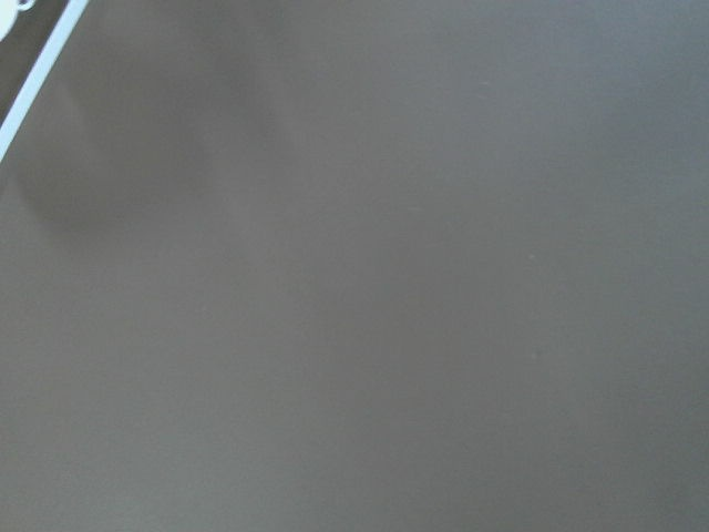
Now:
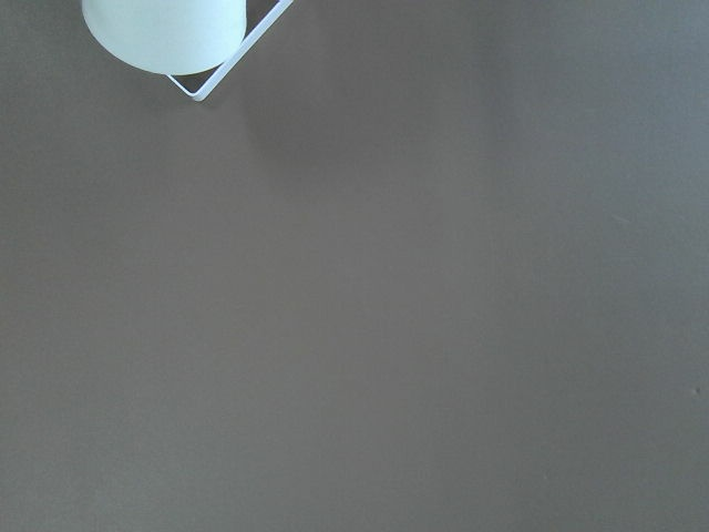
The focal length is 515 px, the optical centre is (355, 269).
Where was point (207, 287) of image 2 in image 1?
out of view
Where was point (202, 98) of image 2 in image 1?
out of view
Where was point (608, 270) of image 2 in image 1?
[284, 306]
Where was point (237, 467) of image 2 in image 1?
out of view
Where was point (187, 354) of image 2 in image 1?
out of view
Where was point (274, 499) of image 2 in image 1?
out of view
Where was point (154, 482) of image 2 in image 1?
out of view
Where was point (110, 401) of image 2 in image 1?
out of view
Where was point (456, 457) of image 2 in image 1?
out of view
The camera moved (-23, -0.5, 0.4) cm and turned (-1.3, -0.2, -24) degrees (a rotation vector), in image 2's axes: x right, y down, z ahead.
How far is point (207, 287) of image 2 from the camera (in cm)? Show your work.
Match in image 1: out of view, so can't triangulate
Estimated depth ≈ 34.5 cm
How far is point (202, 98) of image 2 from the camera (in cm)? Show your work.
Match in image 1: out of view, so can't triangulate
Estimated depth ≈ 33.4 cm
